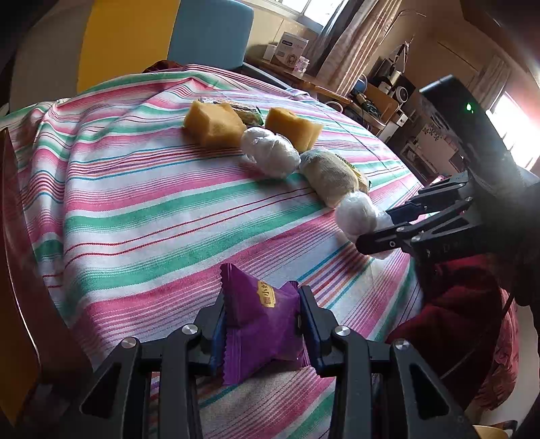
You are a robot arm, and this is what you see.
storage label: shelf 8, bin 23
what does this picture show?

black robot grippers are working over a bed with a striped sheet and some crumpled items scattered on it.

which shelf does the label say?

shelf 8

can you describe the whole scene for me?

a bed covered in a striped sheet has several crumpled, packet-like things on it in orange-yellow, white and grey. a black gripper in front is at a purple one, while another black arm on the right is at a white one. behind the bed there's a room with a curtain and bright windows.

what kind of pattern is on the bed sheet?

it has stripes in pink, green, white and blue.

What's the extra depth of the spot at (371, 325) beyond the purple packet at (260, 324) in mm? No need to be exact. Leave out the unit.

56

